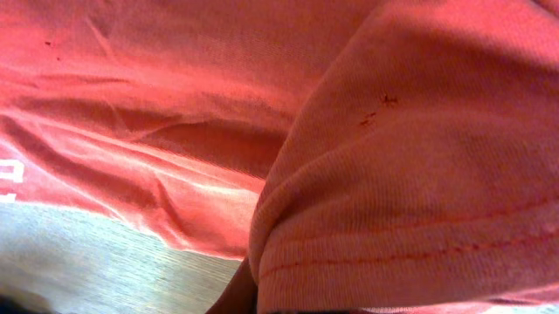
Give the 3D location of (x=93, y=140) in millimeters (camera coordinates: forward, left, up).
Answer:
(164, 107, 9)

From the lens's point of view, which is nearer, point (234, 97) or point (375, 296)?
point (375, 296)

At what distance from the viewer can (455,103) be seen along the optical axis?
97 millimetres

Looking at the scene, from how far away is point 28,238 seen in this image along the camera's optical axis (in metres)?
0.24

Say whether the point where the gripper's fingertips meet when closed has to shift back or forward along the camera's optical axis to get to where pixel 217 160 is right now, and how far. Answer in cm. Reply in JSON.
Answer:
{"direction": "forward", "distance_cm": 4.9}

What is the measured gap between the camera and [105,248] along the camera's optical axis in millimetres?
225

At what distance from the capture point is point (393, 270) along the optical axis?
62 mm

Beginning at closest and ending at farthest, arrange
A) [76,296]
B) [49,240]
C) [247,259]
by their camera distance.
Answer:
[247,259] < [49,240] < [76,296]

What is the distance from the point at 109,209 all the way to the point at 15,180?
8.1cm

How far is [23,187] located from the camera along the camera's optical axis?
20.7 centimetres

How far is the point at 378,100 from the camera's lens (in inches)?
4.05

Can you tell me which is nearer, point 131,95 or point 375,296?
point 375,296

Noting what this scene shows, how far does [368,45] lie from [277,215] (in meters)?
0.07

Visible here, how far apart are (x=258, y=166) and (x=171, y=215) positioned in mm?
76

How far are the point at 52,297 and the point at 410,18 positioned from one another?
14.67 inches

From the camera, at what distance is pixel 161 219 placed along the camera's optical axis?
178 millimetres

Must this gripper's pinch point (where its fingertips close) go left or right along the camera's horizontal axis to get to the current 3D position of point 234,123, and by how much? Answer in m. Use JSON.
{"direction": "left", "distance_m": 0.021}

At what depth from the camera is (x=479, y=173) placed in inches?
2.93

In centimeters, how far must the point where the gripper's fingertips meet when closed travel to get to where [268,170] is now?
5.3

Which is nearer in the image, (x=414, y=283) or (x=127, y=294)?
(x=414, y=283)

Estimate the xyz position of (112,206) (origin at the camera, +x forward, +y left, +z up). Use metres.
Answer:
(0.183, 0.107, -0.033)

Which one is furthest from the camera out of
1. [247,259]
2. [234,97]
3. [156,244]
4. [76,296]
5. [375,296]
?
[76,296]

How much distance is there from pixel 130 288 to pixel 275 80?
0.23m

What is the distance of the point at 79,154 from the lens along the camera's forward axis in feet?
0.57

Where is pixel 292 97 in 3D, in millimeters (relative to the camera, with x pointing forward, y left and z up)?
(128, -7, 27)

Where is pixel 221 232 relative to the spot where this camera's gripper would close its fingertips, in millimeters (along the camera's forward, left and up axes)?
(78, 34, -12)
